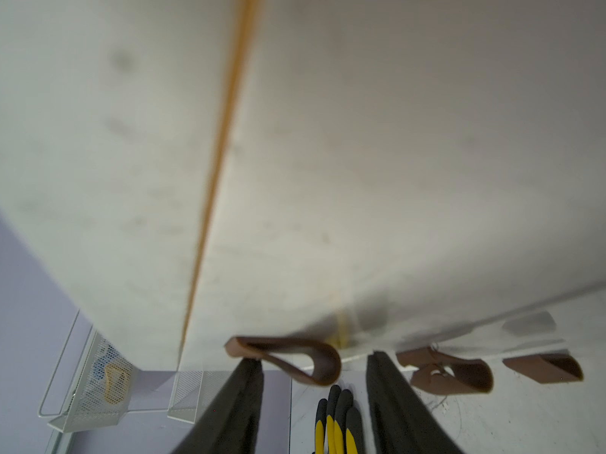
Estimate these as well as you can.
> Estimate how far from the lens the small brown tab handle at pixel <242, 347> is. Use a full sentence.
The estimated depth of the small brown tab handle at pixel <242, 347> from the camera is 3.5in.
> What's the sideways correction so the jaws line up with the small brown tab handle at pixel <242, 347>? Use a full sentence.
Centering the tool tip on the small brown tab handle at pixel <242, 347> calls for a sideways translation of 1.0in left.
